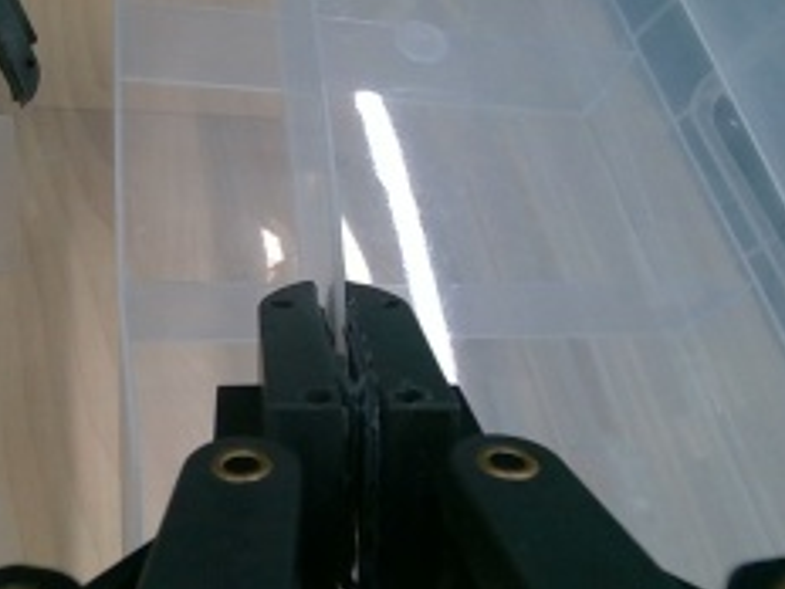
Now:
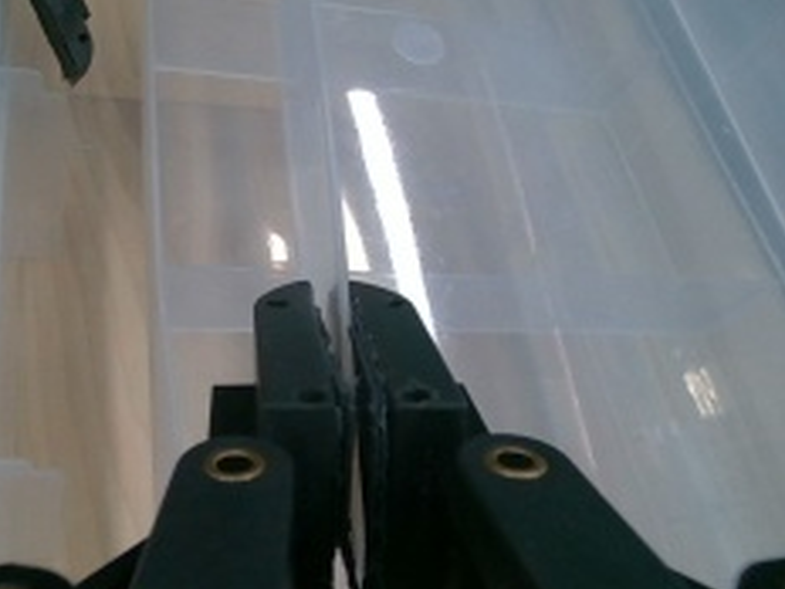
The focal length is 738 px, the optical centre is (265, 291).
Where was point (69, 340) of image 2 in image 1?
[28, 354]
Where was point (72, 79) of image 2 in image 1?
[21, 102]
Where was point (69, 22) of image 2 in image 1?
[15, 47]
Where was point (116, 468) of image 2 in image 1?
[73, 481]
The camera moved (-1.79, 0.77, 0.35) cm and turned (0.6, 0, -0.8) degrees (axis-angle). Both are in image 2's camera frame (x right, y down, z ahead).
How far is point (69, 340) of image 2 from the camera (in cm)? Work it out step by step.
Same point in image 1: (28, 354)
Lens distortion: small
Without the rotation = (28, 354) rotated by (-0.6, 0, 0.8) degrees = (27, 358)
Parallax in x = 27 - 69 = -42 px
Pixels from centre = 27 - 265 = -238 px
Depth = (focal length * move right - pixels from centre * move ahead) / parallax = (738 * (-1.79) - (-238) * 0.35) / (-42) = (-1321.02 - (-83.3)) / (-42) = -1237.72 / (-42) = 29.5 cm
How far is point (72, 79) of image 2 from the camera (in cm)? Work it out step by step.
Same point in image 1: (21, 102)
Lens distortion: small
Without the rotation = (21, 102) rotated by (-0.6, 0, 0.8) degrees = (24, 107)
Parallax in x = 24 - 72 = -48 px
Pixels from centre = 24 - 265 = -241 px
Depth = (focal length * move right - pixels from centre * move ahead) / parallax = (738 * (-1.79) - (-241) * 0.35) / (-48) = (-1321.02 - (-84.35)) / (-48) = -1236.67 / (-48) = 25.8 cm
